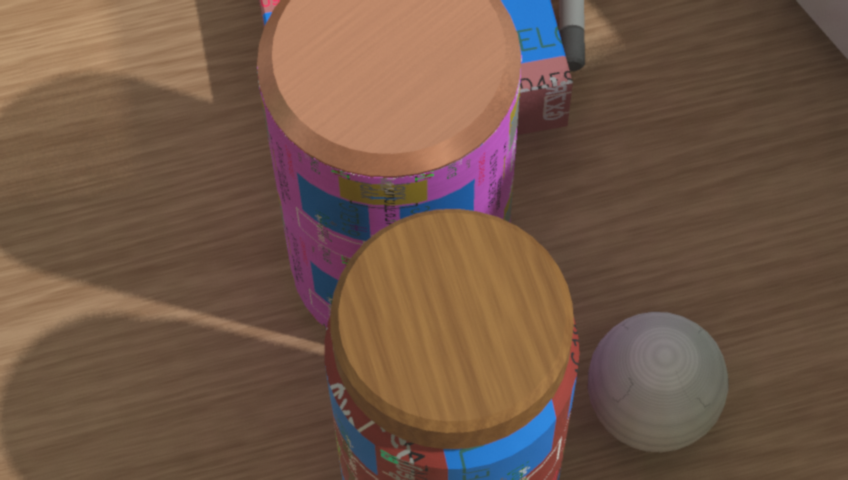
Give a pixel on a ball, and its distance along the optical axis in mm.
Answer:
[657,382], 519 mm

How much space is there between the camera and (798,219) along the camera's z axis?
583 millimetres

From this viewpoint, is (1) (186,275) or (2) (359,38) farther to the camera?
(1) (186,275)

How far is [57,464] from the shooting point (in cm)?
55.0

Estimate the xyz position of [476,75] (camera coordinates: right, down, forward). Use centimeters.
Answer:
(1.3, -4.0, 46.5)

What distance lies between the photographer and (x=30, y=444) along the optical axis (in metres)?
0.553

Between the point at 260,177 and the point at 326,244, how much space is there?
0.093 meters

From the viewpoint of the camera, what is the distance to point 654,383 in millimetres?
519

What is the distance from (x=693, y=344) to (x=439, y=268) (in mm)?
115

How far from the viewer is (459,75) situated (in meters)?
0.465

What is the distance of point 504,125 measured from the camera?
1.537 ft

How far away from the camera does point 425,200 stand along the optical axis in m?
0.472

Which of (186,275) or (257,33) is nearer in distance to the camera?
(186,275)

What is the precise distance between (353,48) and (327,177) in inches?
1.29

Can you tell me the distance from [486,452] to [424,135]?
3.10 inches

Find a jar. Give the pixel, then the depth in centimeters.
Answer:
(451, 353), 42.8 centimeters

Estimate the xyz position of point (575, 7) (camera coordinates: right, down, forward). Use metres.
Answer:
(0.049, -0.075, 0.607)

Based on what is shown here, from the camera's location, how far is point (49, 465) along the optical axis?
1.806 ft

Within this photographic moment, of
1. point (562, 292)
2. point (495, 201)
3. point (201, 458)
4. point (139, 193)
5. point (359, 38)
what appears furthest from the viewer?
point (139, 193)
